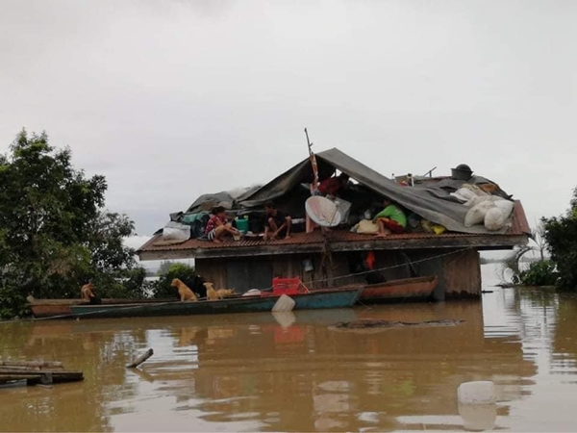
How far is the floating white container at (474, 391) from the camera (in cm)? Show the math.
Endpoints: (456, 393), (496, 392)
Actual size ≈ 28.7 cm
Size in pixels = sqrt((496 - 456)^2 + (393 - 392)^2) = 40 px
Focal length ≈ 680 px
Depth = focal length * actual size / size in pixels = 680 * 28.7 / 40 = 487.9 cm
